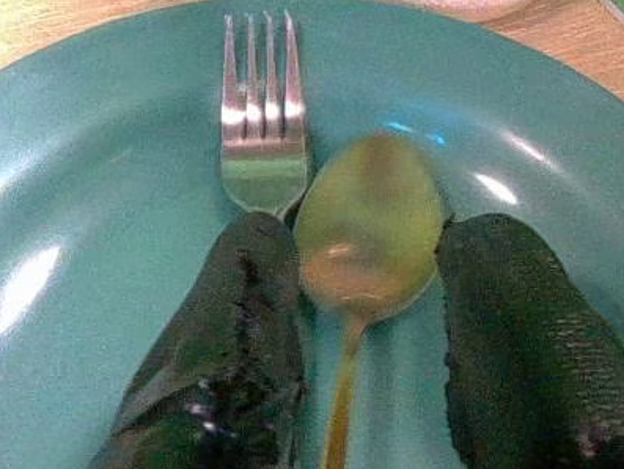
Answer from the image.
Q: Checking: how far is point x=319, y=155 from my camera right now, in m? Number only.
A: 0.176
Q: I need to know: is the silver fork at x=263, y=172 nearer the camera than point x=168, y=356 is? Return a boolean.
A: False
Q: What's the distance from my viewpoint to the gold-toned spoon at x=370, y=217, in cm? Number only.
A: 14.2
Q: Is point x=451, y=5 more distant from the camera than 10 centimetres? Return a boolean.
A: True
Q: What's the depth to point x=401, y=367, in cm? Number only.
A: 14.3
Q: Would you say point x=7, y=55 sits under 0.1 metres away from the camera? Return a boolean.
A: False
